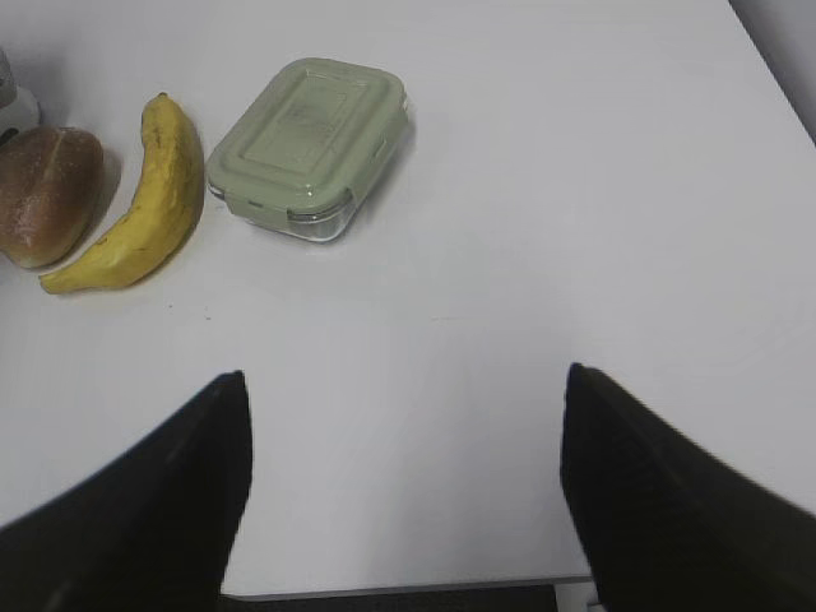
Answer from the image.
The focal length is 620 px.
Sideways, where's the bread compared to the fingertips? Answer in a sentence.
I'd say 22.6 cm to the left.
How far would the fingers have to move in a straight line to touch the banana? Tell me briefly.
Roughly 34.8 cm.
